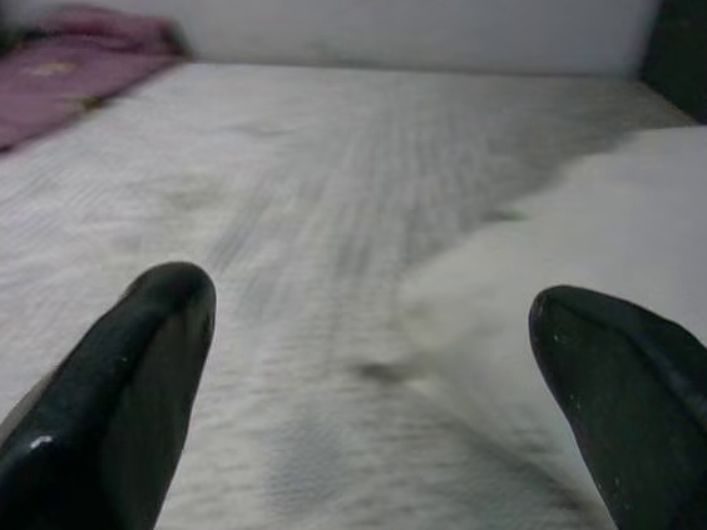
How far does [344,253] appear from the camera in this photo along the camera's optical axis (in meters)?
0.617

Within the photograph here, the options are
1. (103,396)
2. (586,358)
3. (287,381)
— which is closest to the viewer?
(103,396)

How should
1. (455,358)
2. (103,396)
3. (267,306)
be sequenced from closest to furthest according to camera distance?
(103,396) → (455,358) → (267,306)

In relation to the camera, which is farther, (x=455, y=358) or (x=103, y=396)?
(x=455, y=358)

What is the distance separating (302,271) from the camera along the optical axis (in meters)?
0.583

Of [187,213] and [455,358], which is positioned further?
[187,213]

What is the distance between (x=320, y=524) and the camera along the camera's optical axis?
335 mm

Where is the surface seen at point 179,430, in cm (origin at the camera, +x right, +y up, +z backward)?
(-2.9, -2.8, -8.5)

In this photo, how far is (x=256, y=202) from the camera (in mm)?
731

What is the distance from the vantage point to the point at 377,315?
20.45 inches

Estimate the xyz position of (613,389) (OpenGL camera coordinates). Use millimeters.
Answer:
(39, -19, -76)

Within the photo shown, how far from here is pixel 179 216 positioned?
69.3cm

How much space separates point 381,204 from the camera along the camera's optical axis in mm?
730

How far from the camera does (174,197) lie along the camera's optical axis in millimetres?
742

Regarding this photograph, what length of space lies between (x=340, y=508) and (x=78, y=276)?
0.408 metres

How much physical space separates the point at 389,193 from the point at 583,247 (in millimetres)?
418

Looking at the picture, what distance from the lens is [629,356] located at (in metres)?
0.072

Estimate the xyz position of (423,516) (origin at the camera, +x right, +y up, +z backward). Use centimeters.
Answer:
(4.6, -16.9, -34.0)

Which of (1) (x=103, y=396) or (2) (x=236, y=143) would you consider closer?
(1) (x=103, y=396)

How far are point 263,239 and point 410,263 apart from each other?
0.188 m

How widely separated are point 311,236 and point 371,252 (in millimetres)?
84

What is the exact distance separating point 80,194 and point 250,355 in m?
0.460

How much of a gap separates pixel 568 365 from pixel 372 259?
1.700ft
